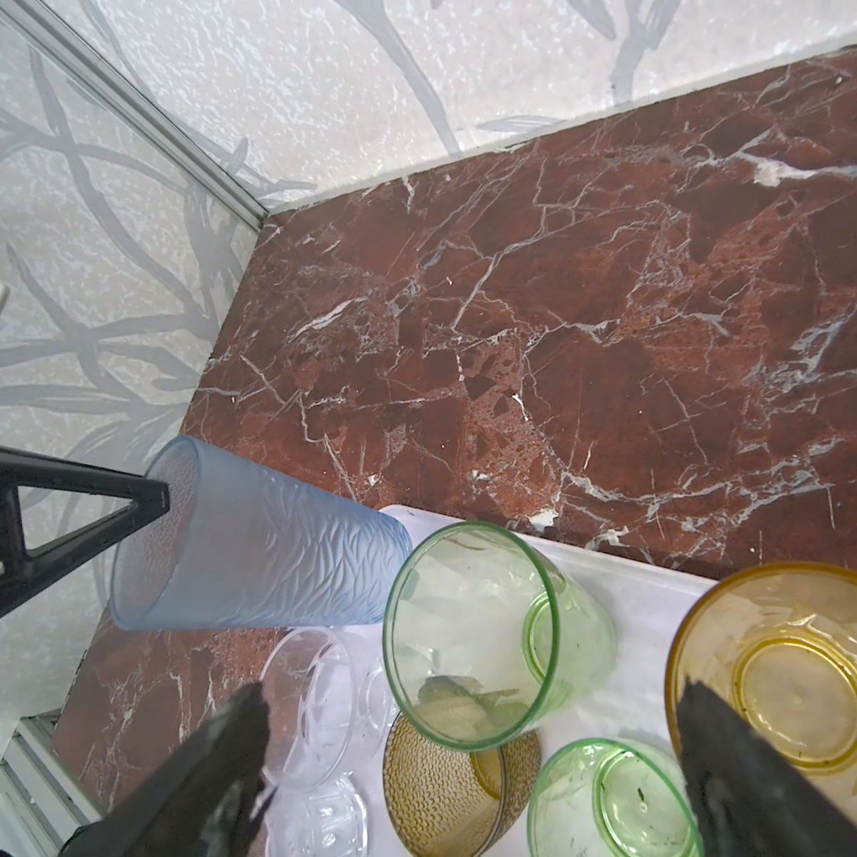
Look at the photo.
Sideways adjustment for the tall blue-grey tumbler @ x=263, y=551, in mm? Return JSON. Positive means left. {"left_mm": 98}
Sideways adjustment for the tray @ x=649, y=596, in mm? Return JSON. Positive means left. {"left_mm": -110}
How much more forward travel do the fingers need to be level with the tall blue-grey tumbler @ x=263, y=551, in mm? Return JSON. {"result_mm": 118}
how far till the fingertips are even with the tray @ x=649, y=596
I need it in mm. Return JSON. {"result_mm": 162}
